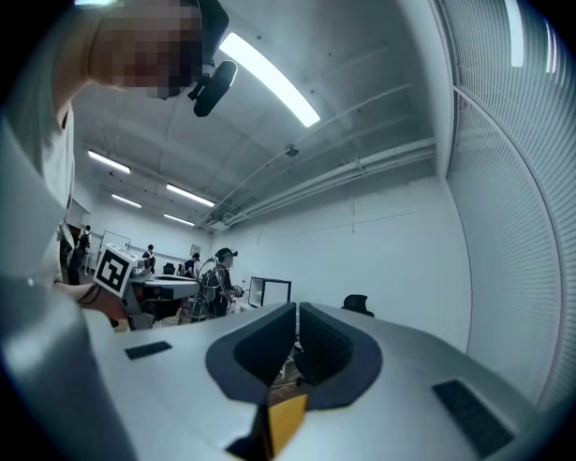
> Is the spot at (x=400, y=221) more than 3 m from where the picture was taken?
No.
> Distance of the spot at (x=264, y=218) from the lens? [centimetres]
378.3
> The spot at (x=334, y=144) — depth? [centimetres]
196.4
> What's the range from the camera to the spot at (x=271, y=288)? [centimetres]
193.7
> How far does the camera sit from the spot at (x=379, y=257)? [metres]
1.592
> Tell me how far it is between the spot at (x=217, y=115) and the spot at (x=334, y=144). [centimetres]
209.4
